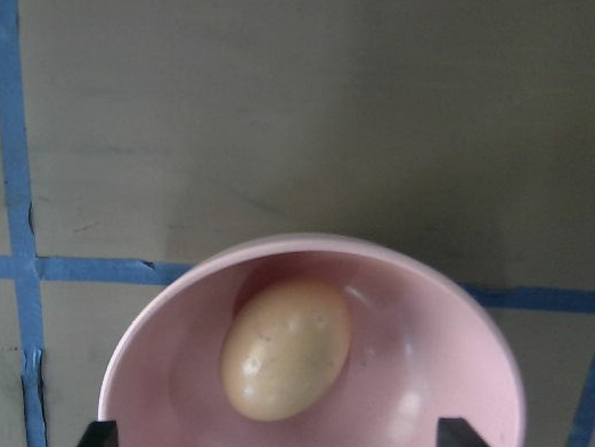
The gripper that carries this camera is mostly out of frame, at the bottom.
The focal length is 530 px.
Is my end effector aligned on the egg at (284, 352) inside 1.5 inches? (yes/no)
yes
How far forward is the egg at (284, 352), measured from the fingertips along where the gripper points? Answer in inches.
about 1.0 inches
